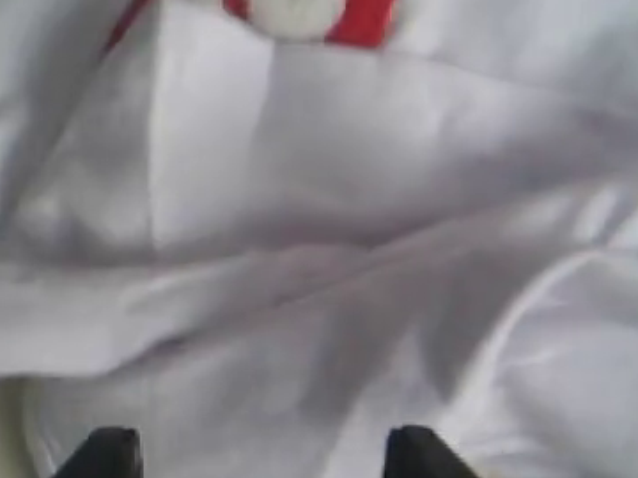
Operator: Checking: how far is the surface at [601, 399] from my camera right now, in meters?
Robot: 0.224m
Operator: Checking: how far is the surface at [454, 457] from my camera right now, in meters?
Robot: 0.106m
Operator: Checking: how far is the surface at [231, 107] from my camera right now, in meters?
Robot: 0.225m
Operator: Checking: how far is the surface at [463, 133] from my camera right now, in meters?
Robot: 0.230m
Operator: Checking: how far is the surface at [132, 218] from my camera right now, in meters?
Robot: 0.214m
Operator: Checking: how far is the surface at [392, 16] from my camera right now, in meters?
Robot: 0.234m
